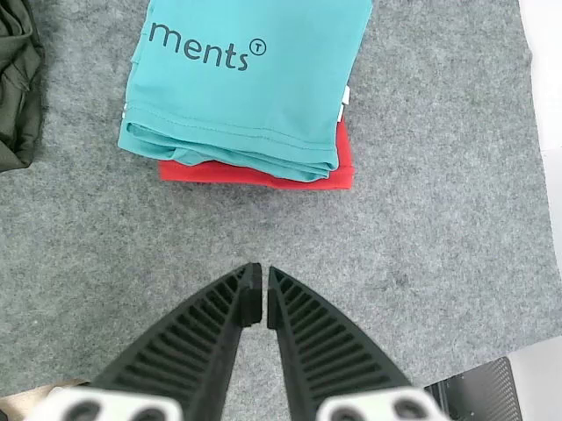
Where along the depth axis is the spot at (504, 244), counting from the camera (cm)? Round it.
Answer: 40cm from the camera.
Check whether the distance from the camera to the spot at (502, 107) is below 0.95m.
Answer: yes
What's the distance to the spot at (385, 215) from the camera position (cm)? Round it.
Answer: I'd say 35cm.
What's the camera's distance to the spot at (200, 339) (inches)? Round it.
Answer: About 4in.
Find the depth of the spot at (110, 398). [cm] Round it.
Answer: That's 7cm.
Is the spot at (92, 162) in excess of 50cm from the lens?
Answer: no
